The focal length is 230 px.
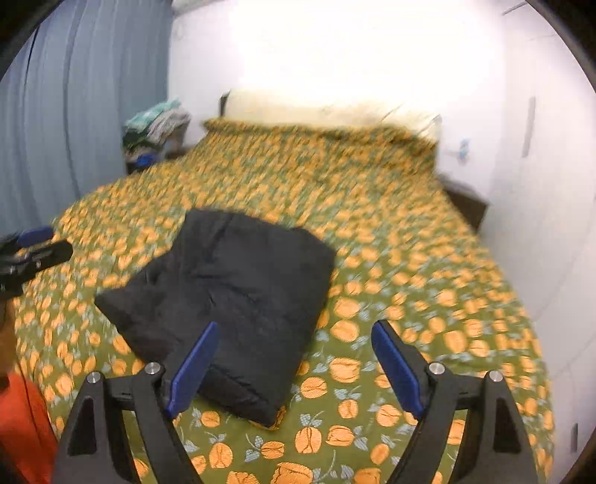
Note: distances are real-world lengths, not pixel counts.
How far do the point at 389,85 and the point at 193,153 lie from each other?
153.6cm

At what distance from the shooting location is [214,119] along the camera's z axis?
5.028 ft

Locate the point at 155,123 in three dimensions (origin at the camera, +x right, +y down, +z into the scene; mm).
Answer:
(-1270, -1215, 1543)

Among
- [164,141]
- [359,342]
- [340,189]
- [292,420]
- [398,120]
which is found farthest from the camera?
[164,141]

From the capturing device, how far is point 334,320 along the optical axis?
410 mm

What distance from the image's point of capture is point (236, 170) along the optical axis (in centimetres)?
113.3

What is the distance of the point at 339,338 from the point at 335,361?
4.9 centimetres

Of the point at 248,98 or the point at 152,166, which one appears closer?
the point at 152,166

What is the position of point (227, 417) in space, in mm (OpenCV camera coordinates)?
(-91, 221, 248)

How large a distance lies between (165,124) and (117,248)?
1734 mm

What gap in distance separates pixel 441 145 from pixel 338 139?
889 mm

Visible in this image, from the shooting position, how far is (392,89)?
123.6 centimetres

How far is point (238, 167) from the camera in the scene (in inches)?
46.06

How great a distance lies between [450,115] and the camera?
3.902 ft

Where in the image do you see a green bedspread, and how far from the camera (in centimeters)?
(428, 298), 46.9 centimeters

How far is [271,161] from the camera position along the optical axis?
1220 mm

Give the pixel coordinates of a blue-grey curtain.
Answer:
[75, 112]

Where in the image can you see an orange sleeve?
(22, 421)

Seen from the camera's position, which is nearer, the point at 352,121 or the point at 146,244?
the point at 146,244

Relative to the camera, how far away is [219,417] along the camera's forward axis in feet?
0.80
